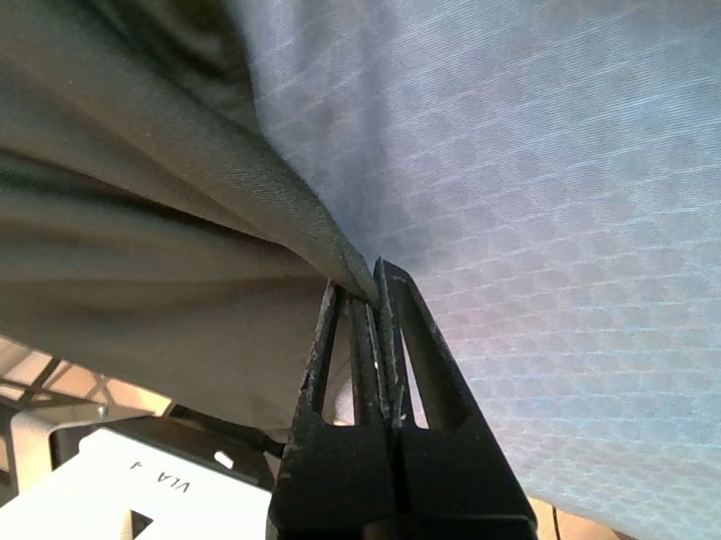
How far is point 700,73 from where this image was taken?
0.294 ft

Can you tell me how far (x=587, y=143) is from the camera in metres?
0.105

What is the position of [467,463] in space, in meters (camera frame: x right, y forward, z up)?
(0.016, 0.072, -0.029)

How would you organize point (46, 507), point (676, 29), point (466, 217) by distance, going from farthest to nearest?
1. point (46, 507)
2. point (466, 217)
3. point (676, 29)

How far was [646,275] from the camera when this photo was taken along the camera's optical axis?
11.6 centimetres

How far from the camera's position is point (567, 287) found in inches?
4.90

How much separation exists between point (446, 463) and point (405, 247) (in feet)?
0.219

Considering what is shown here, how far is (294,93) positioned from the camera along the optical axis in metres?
0.120

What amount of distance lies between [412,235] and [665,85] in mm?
61

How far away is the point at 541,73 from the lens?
10.0 centimetres

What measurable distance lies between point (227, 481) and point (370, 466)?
350 millimetres

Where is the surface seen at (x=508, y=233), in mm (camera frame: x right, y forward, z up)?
(36, 122, 9)

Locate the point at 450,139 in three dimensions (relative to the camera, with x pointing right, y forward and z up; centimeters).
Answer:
(2.1, 11.4, 3.1)

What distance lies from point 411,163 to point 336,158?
0.77 inches

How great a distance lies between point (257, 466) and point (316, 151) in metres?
0.340

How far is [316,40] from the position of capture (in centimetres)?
11.3

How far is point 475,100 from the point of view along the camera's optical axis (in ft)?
0.355

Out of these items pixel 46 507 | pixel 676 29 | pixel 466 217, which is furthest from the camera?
pixel 46 507

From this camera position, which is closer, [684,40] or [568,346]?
[684,40]

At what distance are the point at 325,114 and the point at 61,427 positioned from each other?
418 millimetres

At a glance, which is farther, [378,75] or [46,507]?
[46,507]

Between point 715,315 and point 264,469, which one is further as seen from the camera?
point 264,469

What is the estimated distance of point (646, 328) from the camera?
123 mm
